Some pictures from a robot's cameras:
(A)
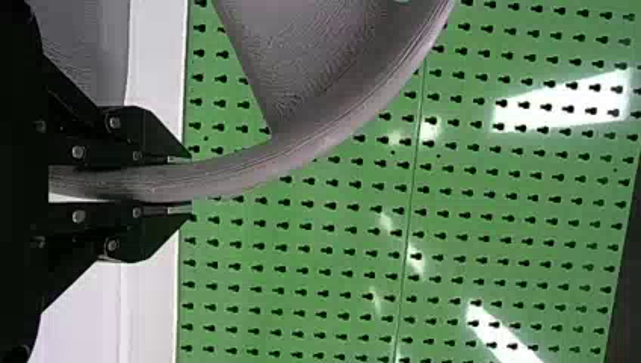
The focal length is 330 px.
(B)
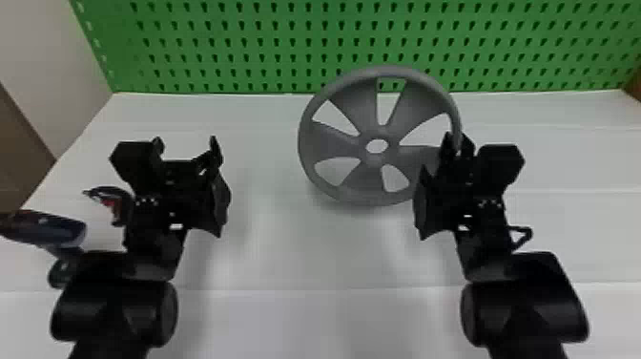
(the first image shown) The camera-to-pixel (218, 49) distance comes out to 666 millimetres.
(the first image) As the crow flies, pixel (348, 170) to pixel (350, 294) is 271 millimetres.
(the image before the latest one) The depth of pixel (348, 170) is 692 millimetres.
